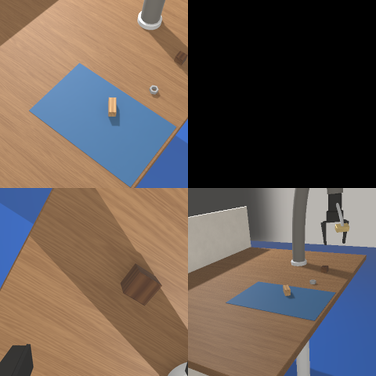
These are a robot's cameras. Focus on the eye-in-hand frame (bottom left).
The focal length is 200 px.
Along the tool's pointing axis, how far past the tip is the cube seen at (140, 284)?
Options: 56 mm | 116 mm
116 mm
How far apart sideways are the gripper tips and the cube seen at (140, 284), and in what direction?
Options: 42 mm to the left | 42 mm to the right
42 mm to the right
